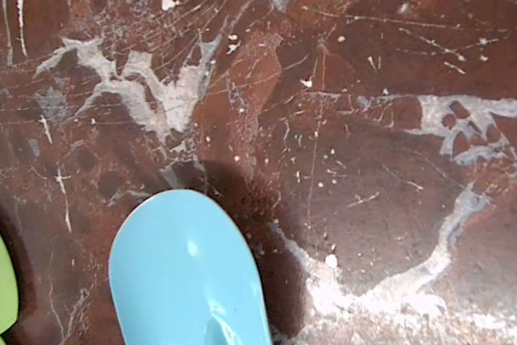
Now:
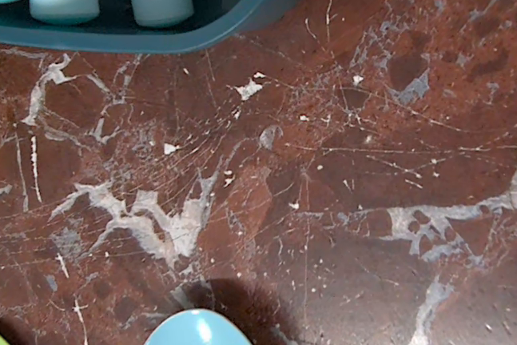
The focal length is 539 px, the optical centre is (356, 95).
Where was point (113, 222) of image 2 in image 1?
[102, 85]
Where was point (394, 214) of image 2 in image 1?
[426, 104]
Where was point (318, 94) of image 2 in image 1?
out of view
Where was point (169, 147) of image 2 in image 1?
[167, 2]
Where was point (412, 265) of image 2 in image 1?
[442, 167]
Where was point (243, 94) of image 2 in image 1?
out of view
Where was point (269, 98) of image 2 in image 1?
out of view
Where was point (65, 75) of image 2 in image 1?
out of view
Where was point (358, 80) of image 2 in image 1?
out of view
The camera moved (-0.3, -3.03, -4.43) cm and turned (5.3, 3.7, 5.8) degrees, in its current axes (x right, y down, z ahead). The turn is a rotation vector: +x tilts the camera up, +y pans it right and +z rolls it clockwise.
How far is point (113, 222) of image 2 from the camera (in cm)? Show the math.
In image 1: (102, 85)
Lens distortion: small, but non-square pixels can throw off triangulation
Depth by eye ≈ 27.4 cm
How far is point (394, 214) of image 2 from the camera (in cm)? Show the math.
In image 1: (426, 104)
Lens distortion: small, but non-square pixels can throw off triangulation
Depth by eye ≈ 24.0 cm
